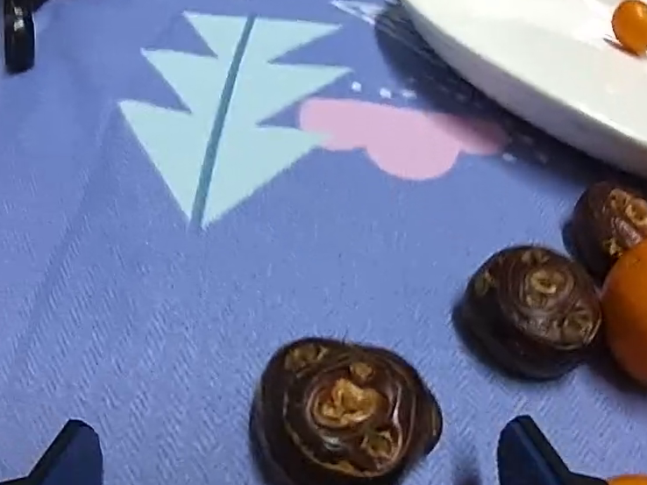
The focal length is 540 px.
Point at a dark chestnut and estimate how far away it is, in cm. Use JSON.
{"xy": [342, 416], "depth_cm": 11.1}
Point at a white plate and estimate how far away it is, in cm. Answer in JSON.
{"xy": [522, 24], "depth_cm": 29.3}
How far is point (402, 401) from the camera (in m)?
0.113
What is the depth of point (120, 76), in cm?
22.7
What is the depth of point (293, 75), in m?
0.235
